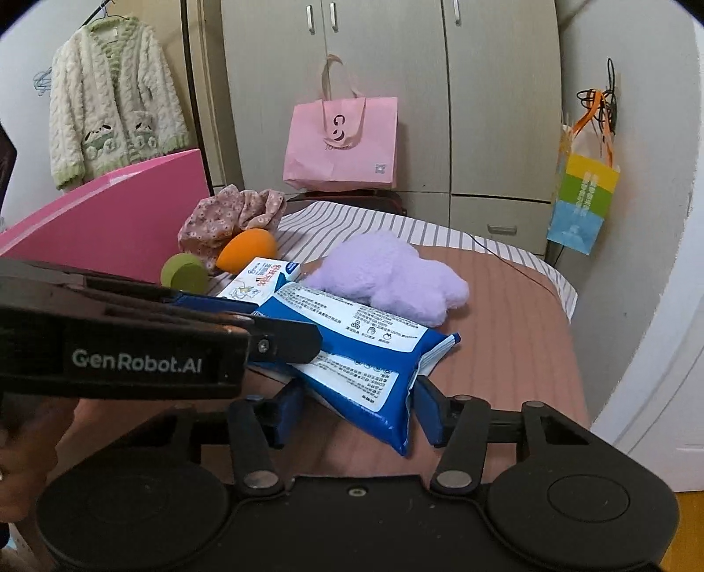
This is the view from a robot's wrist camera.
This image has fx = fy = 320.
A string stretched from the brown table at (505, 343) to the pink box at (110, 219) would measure 31.0 centimeters.
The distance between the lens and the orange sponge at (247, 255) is 25.7 centimeters.
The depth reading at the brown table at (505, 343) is 19.3 centimeters.
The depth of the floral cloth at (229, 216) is 25.5 centimeters.
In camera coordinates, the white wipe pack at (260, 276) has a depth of 23.3 centimeters.
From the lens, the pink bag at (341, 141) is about 79.8 centimeters away.
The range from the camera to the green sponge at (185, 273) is 23.1 centimeters.
